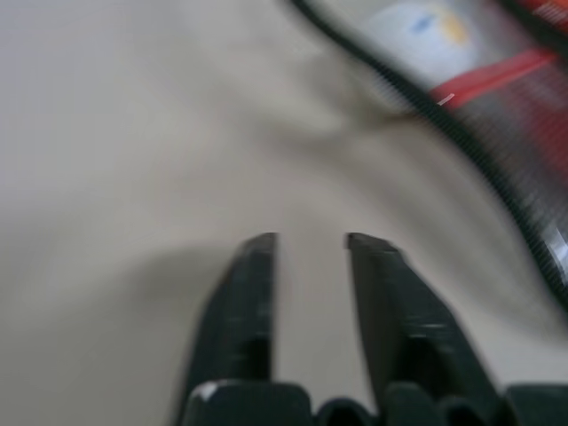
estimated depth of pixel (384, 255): 8.2 cm
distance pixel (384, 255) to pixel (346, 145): 8.8 cm
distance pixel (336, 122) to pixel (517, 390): 13.2 cm
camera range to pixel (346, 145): 16.0 cm
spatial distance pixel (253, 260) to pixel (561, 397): 6.0 cm
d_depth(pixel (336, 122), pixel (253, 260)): 8.7 cm
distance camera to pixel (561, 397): 5.5 cm
